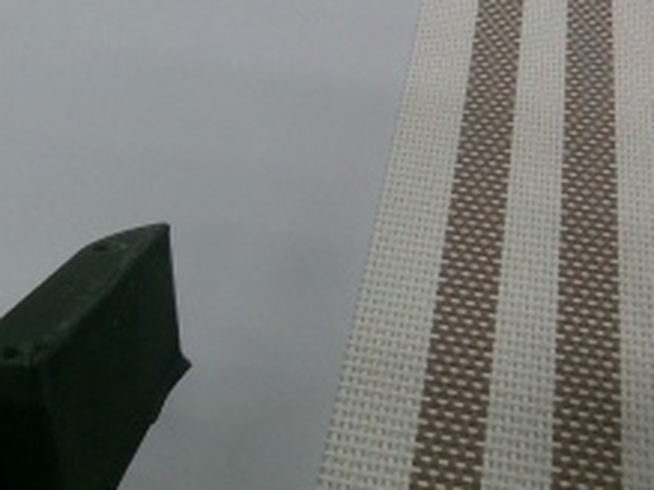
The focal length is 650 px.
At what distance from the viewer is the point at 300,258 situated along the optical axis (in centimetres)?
12.9

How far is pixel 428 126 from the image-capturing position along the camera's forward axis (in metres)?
0.143

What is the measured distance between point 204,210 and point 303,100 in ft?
0.117

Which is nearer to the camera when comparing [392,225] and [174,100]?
[392,225]

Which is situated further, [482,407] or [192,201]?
[192,201]

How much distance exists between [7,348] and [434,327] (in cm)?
7.4

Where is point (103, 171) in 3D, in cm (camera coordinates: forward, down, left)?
(14.4, -1.6, 4.8)

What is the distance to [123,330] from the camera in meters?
0.080

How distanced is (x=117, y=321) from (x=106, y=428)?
12 mm

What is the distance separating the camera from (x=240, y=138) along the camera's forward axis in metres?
0.145

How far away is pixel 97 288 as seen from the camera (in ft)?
0.250

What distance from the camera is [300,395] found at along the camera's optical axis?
0.115m

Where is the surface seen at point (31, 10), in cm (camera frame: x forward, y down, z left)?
(17.2, -6.1, 7.7)

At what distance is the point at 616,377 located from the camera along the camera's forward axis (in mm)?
111

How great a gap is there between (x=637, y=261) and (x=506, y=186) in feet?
0.098

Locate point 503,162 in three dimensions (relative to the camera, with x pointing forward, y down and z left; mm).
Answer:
(136, -18, -38)

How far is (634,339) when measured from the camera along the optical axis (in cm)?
11.5

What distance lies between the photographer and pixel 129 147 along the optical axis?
0.146 metres

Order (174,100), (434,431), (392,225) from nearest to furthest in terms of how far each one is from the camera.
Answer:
(434,431) → (392,225) → (174,100)

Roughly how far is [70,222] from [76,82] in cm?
4.0

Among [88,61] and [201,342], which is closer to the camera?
[201,342]

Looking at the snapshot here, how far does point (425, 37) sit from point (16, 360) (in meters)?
0.124

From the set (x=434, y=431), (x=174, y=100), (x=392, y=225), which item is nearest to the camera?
(x=434, y=431)
